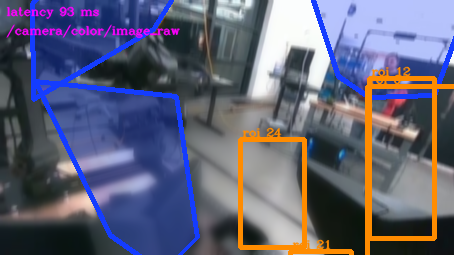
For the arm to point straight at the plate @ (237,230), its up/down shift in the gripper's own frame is 12 in down.
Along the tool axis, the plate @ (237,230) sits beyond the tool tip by 10 in.
